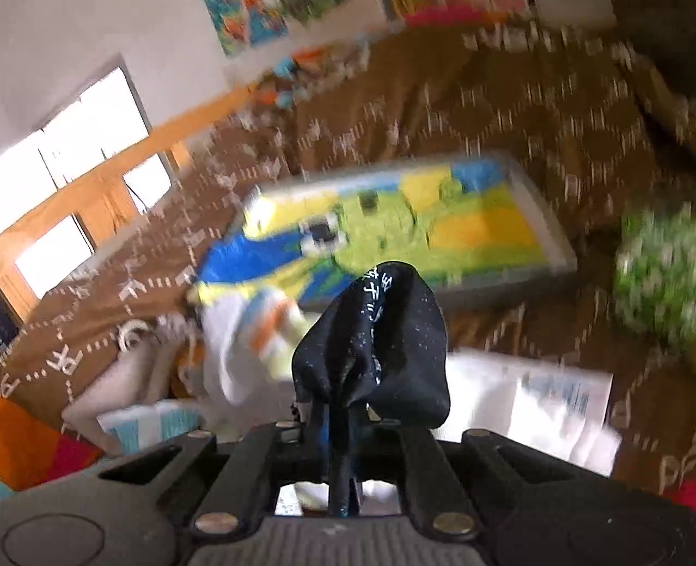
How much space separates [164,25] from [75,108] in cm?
73.1

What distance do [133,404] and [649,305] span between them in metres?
0.401

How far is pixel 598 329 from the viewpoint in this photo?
0.261 meters

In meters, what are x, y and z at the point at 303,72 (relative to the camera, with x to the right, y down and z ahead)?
(-0.108, -0.535, 0.925)

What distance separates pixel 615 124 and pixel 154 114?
4.969 feet

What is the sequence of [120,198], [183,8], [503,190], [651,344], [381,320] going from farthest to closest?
[183,8] → [120,198] → [503,190] → [651,344] → [381,320]

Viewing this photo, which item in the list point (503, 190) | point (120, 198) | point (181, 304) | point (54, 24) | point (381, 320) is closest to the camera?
point (381, 320)

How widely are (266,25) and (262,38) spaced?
1.71 inches

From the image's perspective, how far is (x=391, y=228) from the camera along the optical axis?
451 mm

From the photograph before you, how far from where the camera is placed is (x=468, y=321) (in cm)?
31.3

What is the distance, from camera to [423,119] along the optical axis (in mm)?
552

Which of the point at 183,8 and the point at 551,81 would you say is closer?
the point at 551,81

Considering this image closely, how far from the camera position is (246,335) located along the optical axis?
0.218m

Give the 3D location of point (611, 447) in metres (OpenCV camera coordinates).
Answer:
(0.134, 0.080, 0.160)

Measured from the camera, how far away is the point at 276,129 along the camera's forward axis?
699 mm

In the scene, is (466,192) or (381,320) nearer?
(381,320)

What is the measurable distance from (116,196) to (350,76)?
0.460 m

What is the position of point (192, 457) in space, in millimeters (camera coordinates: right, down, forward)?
(-32, 35, 72)

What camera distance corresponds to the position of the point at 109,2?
3.508 ft

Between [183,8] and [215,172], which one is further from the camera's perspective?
[183,8]

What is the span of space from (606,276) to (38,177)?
2.337 metres

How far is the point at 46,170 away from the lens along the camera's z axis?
1.653m

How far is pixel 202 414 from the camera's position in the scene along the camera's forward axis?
219 millimetres
